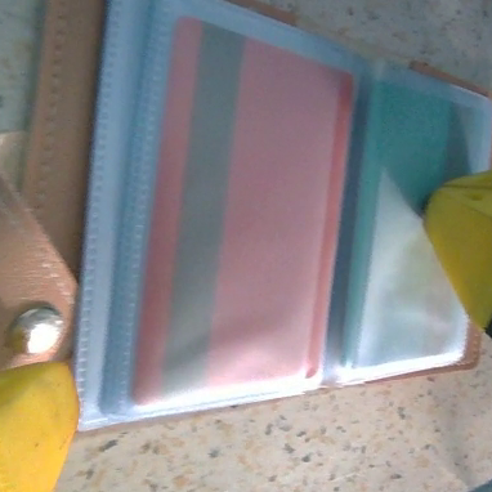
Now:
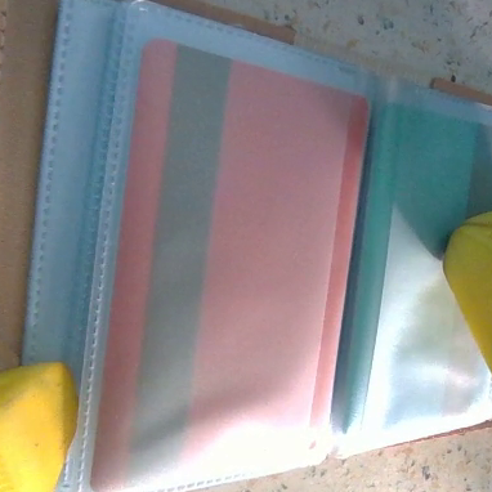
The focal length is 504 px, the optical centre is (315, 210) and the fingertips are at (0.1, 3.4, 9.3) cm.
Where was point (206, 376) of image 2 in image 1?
[224, 308]
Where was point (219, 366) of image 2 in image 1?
[234, 299]
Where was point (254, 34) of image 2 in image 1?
[264, 16]
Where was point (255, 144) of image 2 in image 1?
[264, 110]
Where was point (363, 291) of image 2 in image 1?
[356, 241]
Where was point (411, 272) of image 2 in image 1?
[396, 226]
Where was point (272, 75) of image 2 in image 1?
[280, 52]
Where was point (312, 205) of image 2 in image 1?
[311, 164]
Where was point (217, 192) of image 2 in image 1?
[233, 149]
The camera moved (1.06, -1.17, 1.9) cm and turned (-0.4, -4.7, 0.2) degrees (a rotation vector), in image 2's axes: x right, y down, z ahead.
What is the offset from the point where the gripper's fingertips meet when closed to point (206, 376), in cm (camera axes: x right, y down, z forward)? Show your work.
Match in image 1: (224, 308)
Lens distortion: small
Corrected for the turn = (224, 308) rotated by (0.4, 4.7, -0.2) degrees = (267, 304)
Shift in y = 304 − 376 = -72 px
Pixels from centre = 304 − 210 = 94 px
Depth = (focal length × move down − pixels from centre × move ahead) ÷ shift = (504 × (-1.17) − 94 × 1.9) ÷ (-72) = (-589.68 − 178.6) ÷ (-72) = -768.28 ÷ (-72) = 10.7 cm
Right of the camera = (x − centre x) × depth ÷ focal length = (206 − 315) × 10.7 ÷ 504 = -2.3 cm
Down from the camera = (y − centre y) × depth ÷ focal length = (376 − 210) × 10.7 ÷ 504 = 3.5 cm
Offset = (right, down, depth) − fingertips = (-2.3, 3.5, 10.7) − (0.1, 3.4, 9.3) = (-2.4, 0.1, 1.4) cm
If I closed now, would that point be between the fingertips? maybe
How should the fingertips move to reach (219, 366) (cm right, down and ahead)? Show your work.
Match in image 1: (234, 299)
Lens distortion: small
Corrected for the turn = (234, 299) rotated by (0.4, 4.7, -0.2) degrees = (276, 295)
Shift in y = 295 − 366 = -71 px
Pixels from centre = 295 − 210 = 85 px
Depth = (focal length × move down − pixels from centre × move ahead) ÷ shift = (504 × (-1.17) − 85 × 1.9) ÷ (-71) = (-589.68 − 161.5) ÷ (-71) = -751.18 ÷ (-71) = 10.6 cm
Right of the camera = (x − centre x) × depth ÷ focal length = (219 − 315) × 10.6 ÷ 504 = -2.0 cm
Down from the camera = (y − centre y) × depth ÷ focal length = (366 − 210) × 10.6 ÷ 504 = 3.3 cm
Offset = (right, down, depth) − fingertips = (-2.0, 3.3, 10.6) − (0.1, 3.4, 9.3) = (-2.1, -0.1, 1.3) cm
If I closed now, would that point be between the fingertips? maybe
